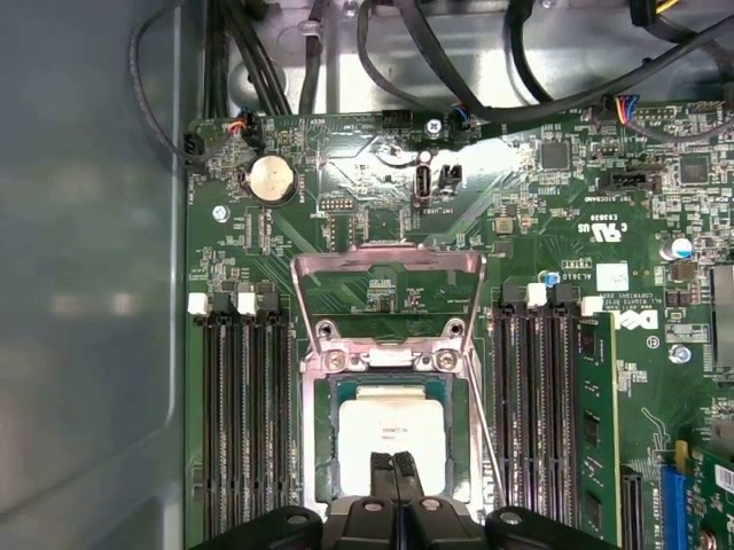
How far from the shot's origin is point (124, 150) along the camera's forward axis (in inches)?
6.39

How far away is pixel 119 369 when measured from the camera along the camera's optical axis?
6.20 inches

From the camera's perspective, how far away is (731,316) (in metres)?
0.180

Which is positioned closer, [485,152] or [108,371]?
[108,371]

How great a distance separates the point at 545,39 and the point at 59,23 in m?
0.194

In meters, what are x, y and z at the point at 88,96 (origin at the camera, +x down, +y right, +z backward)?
(-0.058, -0.089, -0.143)

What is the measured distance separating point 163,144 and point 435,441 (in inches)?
6.53

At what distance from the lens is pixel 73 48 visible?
0.136 m

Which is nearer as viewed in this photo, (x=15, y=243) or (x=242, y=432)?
(x=15, y=243)

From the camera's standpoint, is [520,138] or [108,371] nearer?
[108,371]

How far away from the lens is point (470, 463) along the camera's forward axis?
189 millimetres

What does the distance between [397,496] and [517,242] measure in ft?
0.387

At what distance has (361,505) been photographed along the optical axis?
0.356 ft

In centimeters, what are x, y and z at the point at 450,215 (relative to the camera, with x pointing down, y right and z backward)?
(-2.8, 3.6, -19.6)

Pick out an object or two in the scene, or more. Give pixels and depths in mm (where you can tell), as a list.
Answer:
- green motherboard (551,229): 193 mm
- small flat square silver-grey-topped cpu (390,418): 185 mm
- thin silver wire locking lever (485,429)

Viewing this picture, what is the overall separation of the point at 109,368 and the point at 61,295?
34mm

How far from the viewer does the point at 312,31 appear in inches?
8.42

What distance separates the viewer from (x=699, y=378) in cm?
18.7
